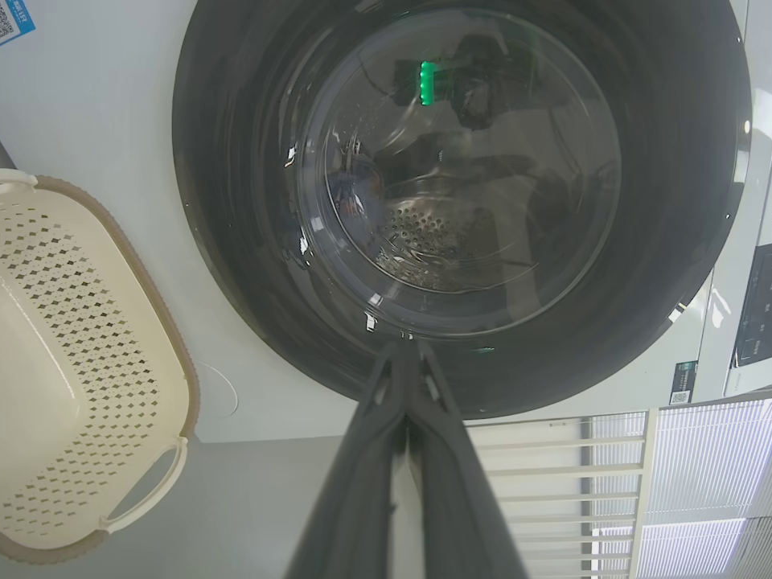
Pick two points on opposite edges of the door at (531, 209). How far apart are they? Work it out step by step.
Real size ≈ 45.7 cm
Opposite edges: (185, 209), (727, 209)
Size in the image = 727 − 185 = 542 px
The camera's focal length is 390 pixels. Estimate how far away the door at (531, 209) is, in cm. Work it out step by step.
Distance = focal length × real size / size in the image = 390 × 45.7 / 542 = 32.9 cm
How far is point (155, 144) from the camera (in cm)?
36.4
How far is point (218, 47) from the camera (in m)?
0.291
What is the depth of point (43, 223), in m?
0.350
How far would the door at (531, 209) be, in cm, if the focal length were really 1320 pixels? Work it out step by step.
Distance = focal length × real size / size in the image = 1320 × 45.7 / 542 = 111.3 cm
